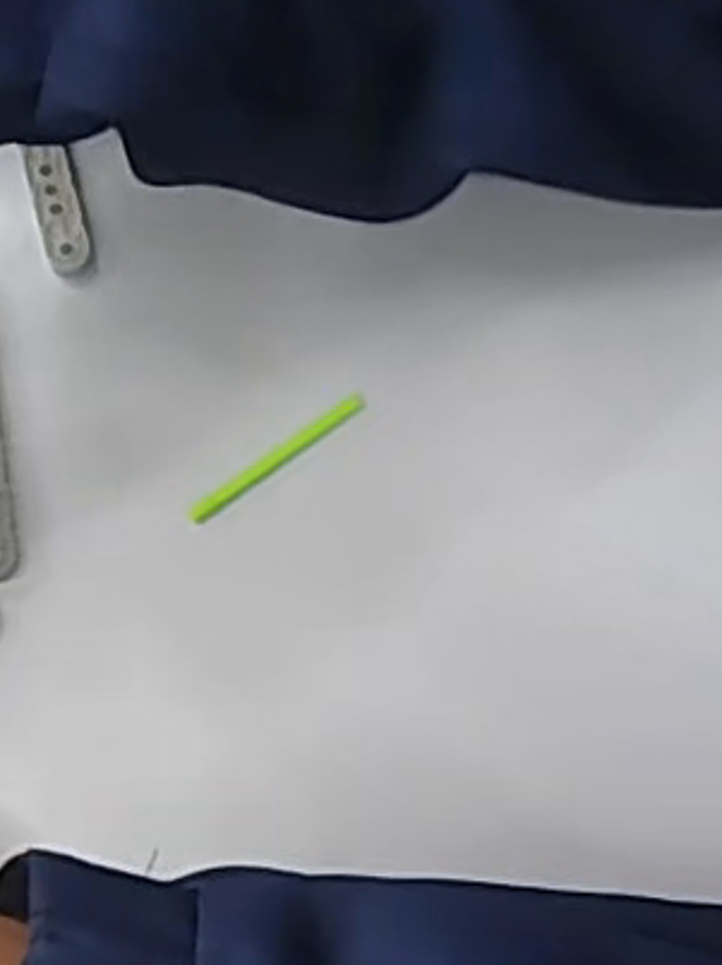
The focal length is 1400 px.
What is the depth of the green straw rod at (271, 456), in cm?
37.0
